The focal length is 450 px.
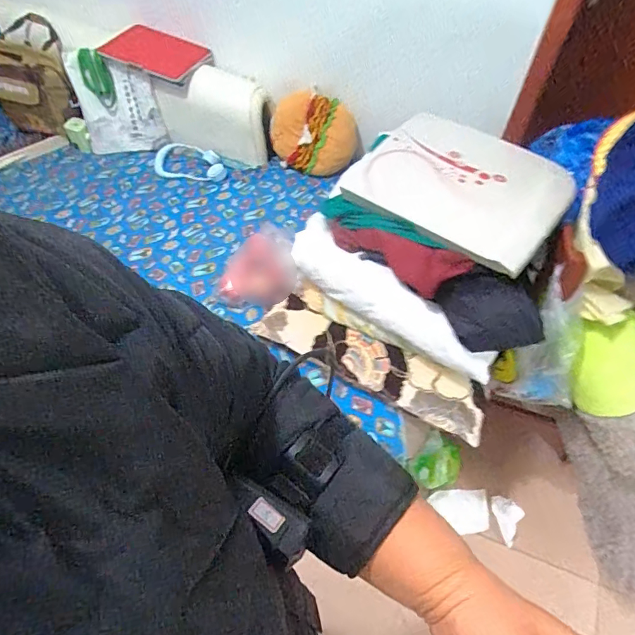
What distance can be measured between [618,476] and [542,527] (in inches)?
17.49

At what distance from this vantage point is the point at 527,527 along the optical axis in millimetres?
1435

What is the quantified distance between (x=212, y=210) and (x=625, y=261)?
1.14 meters

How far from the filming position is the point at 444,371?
97.5 cm

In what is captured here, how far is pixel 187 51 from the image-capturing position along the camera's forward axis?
5.478 ft

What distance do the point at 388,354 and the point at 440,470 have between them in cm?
52.2

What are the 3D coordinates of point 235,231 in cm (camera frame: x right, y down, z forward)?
(-26.1, -27.3, 142.0)

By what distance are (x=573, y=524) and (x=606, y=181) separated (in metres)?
1.07

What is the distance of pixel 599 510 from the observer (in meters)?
1.08

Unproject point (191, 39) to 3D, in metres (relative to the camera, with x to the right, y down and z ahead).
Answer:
(-0.432, -0.957, 1.535)

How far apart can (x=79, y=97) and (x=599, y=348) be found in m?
1.90

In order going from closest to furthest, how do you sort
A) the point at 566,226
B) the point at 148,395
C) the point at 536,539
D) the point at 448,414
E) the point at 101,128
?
the point at 148,395 < the point at 566,226 < the point at 448,414 < the point at 536,539 < the point at 101,128

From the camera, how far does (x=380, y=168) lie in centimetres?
99.0

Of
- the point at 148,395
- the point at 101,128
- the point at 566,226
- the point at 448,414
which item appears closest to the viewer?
the point at 148,395

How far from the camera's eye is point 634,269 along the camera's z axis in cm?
75.9

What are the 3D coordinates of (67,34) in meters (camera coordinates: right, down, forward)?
(-0.949, -1.076, 1.696)

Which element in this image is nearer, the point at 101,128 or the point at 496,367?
the point at 496,367

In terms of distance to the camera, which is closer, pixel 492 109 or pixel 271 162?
pixel 271 162

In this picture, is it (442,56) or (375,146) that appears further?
(442,56)

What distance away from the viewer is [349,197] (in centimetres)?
98.3

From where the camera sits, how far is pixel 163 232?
1417 mm

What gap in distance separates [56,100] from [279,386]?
1773 millimetres

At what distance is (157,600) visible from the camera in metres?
0.28
